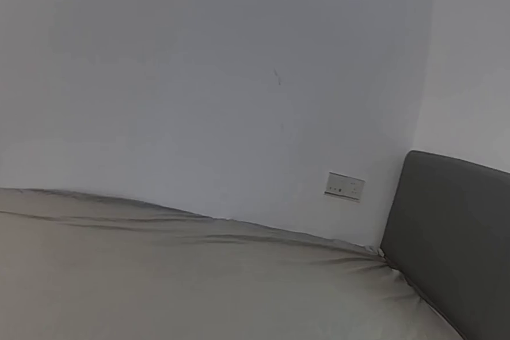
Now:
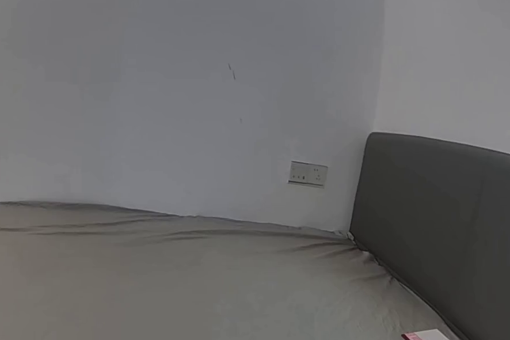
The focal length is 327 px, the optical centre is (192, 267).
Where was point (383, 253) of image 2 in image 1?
[413, 273]
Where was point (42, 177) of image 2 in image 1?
[76, 168]
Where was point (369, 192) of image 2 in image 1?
[404, 211]
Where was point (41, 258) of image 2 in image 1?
[73, 250]
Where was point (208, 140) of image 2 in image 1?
[247, 145]
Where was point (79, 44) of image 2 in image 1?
[123, 36]
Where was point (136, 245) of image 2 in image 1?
[170, 245]
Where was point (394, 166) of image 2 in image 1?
[429, 186]
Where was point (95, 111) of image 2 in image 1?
[135, 106]
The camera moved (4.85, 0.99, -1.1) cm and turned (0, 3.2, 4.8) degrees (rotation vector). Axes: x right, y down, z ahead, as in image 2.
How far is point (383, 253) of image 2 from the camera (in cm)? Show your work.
In image 1: (413, 273)
Lens distortion: too large to triangulate
Depth by eye ≈ 113.3 cm
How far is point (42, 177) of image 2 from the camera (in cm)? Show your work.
In image 1: (76, 168)
Lens distortion: too large to triangulate
Depth by eye ≈ 137.4 cm
